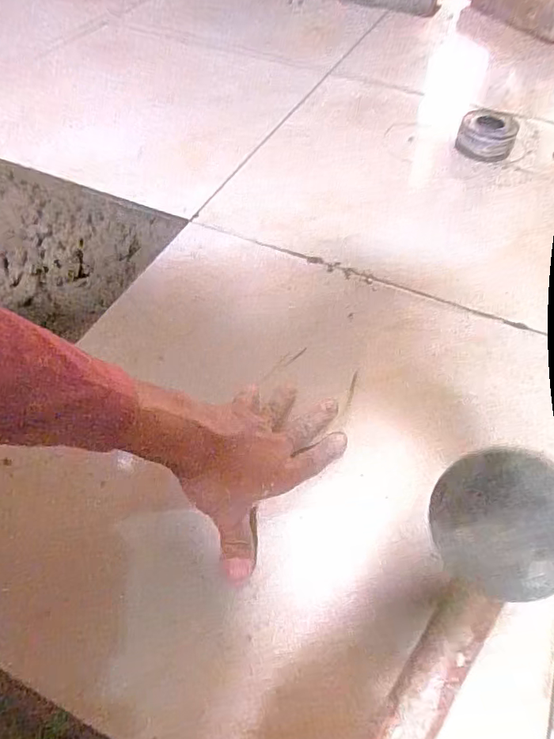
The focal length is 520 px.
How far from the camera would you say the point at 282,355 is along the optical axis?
54.3 centimetres

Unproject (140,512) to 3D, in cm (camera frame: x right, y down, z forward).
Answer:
(-11.4, 12.0, 43.8)

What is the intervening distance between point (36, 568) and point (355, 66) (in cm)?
100.8

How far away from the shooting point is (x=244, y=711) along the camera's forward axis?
352 mm

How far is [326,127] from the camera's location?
0.847m

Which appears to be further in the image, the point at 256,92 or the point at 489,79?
the point at 489,79

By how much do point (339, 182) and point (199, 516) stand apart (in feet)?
1.714

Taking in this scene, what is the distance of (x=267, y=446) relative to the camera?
40.3 cm

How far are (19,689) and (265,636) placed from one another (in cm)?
17.5

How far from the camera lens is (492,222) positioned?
2.338ft

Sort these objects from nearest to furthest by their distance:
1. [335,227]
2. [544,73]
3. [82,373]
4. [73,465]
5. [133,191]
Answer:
1. [82,373]
2. [73,465]
3. [335,227]
4. [133,191]
5. [544,73]

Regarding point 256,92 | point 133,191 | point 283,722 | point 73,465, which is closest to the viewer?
point 283,722

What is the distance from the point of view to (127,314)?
0.581 meters

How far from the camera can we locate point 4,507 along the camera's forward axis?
443 mm

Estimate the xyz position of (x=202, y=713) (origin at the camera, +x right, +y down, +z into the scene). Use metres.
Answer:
(-0.050, 0.232, 0.352)

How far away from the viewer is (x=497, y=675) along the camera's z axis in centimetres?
36.3

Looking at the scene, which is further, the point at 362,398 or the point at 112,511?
the point at 362,398

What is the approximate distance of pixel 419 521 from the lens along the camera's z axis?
43.5cm

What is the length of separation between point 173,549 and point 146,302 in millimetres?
288

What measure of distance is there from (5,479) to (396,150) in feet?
2.340

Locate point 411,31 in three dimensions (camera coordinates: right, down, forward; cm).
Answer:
(29.2, -73.6, 113.8)

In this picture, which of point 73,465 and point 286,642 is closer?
point 286,642

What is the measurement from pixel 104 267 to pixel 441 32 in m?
1.016
